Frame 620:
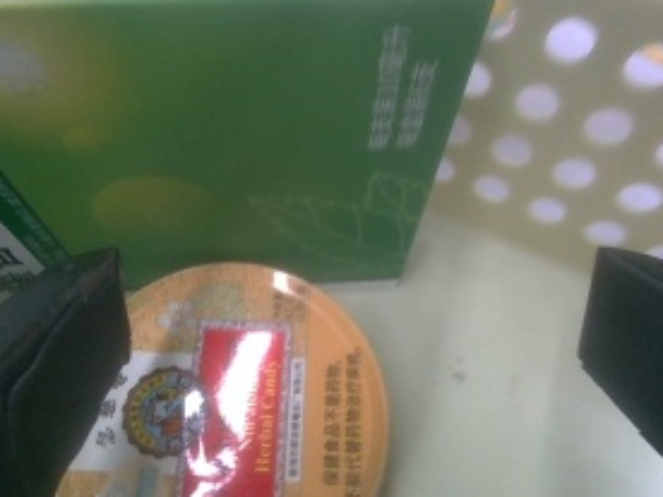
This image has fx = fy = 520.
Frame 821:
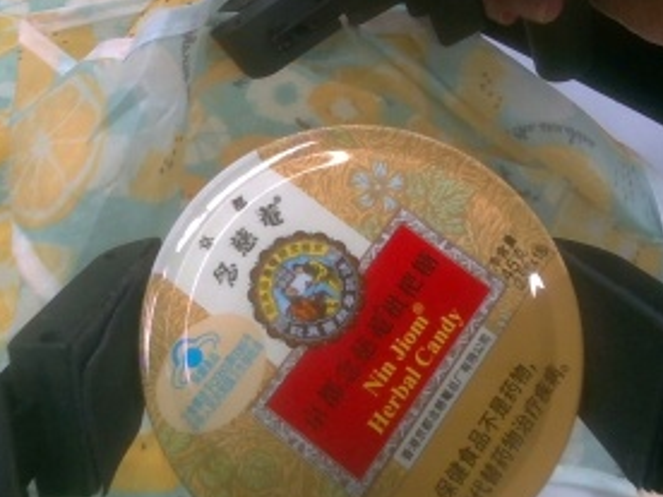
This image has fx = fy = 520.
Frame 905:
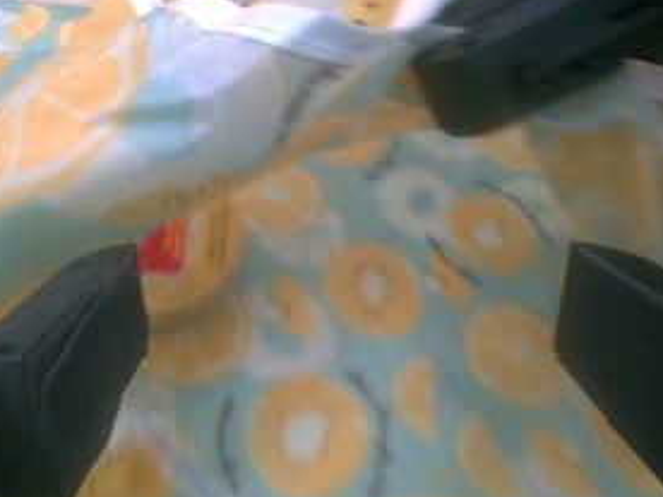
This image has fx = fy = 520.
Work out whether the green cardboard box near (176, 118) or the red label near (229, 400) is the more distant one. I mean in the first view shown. red label
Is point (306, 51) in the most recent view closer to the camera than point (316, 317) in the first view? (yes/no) Yes
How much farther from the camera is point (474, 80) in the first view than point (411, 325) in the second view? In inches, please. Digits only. 1.6
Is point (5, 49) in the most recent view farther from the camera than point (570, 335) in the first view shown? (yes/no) Yes
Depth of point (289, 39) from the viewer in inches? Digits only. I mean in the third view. 3.4
